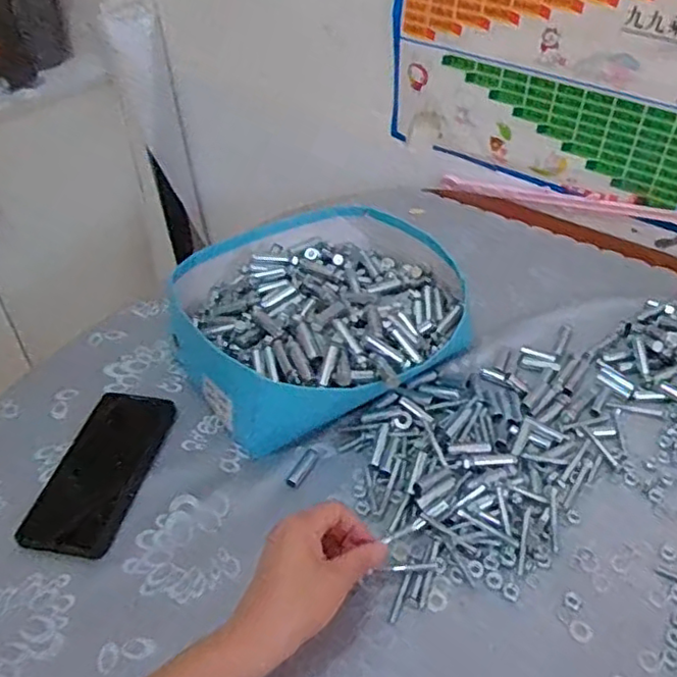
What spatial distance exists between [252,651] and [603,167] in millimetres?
743

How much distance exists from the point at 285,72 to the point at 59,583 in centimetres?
118.2

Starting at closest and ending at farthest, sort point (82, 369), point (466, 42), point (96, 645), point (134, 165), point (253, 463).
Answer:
1. point (96, 645)
2. point (253, 463)
3. point (82, 369)
4. point (466, 42)
5. point (134, 165)

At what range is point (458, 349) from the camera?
701 mm

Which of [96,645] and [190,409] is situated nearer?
[96,645]

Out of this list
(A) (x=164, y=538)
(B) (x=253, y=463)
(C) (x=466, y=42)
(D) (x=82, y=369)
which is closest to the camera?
(A) (x=164, y=538)

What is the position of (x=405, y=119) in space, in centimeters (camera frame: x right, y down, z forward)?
(10.5, -34.3, 99.9)

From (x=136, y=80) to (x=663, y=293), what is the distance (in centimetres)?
105.2

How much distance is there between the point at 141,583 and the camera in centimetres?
51.5

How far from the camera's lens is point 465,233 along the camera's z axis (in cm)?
88.4

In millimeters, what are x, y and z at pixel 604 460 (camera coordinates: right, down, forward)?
(245, 113, 583)

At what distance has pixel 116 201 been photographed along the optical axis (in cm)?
137.8

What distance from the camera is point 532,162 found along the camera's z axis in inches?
35.31

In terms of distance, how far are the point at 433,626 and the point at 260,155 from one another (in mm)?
1205

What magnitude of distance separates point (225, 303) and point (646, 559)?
0.47 metres

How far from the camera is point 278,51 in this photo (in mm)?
1376

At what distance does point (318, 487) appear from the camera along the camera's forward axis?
0.57 metres

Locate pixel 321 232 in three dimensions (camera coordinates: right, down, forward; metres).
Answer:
(-0.020, -0.127, 0.774)

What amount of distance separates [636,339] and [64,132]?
108.4cm

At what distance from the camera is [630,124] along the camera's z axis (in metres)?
0.80

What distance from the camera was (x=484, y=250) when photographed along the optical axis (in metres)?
0.86

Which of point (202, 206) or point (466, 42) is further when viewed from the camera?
point (202, 206)

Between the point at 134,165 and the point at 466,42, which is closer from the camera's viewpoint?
the point at 466,42
